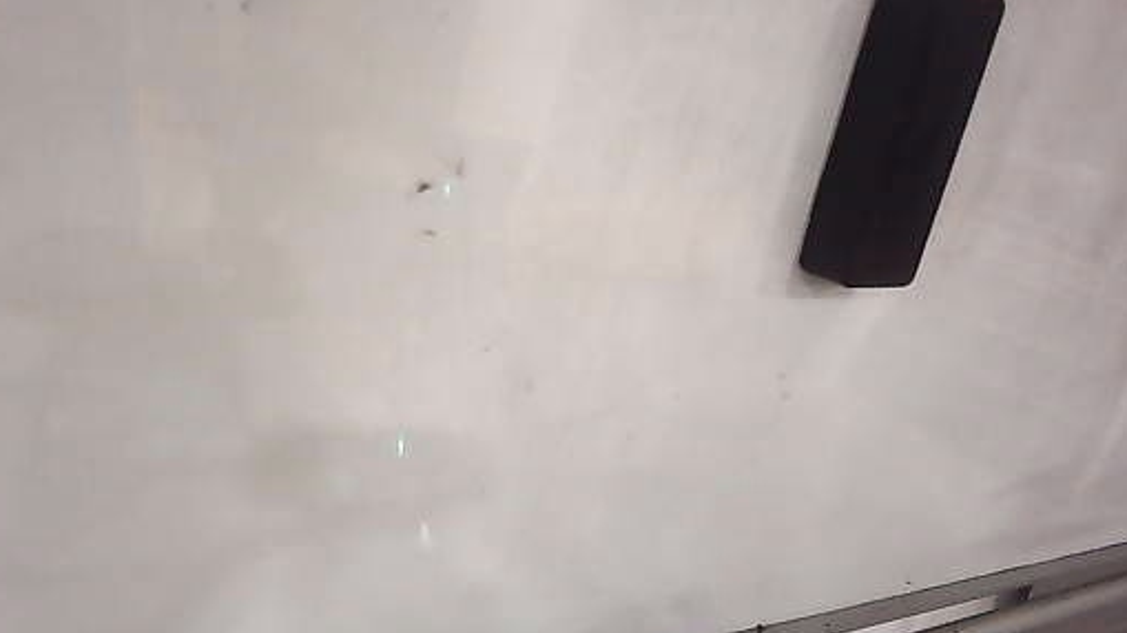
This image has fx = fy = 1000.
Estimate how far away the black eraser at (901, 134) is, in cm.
43.8
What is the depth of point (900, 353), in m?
0.519
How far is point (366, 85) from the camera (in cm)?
30.2
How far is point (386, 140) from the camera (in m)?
0.313
